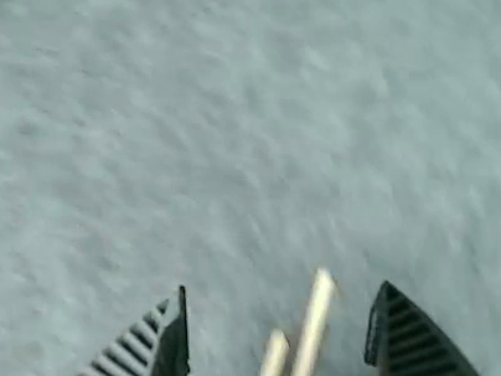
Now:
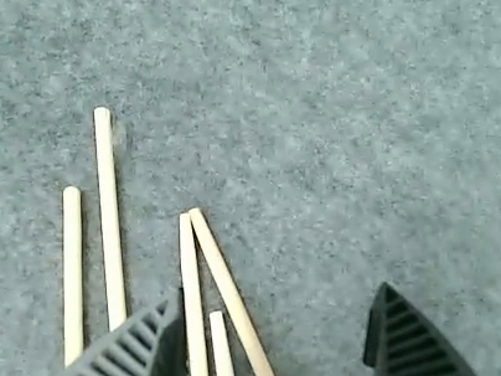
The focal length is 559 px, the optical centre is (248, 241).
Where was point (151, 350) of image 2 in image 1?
on the gripper
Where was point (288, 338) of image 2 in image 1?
out of view
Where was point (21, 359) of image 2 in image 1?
out of view
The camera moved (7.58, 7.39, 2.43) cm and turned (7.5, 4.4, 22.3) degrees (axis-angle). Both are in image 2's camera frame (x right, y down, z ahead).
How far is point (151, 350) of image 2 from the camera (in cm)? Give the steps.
Same point in image 1: it moves with the camera, so can't triangulate
Depth by eye ≈ 10.5 cm
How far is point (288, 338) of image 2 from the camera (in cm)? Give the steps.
Same point in image 1: out of view, so can't triangulate
Depth by eye ≈ 18.8 cm
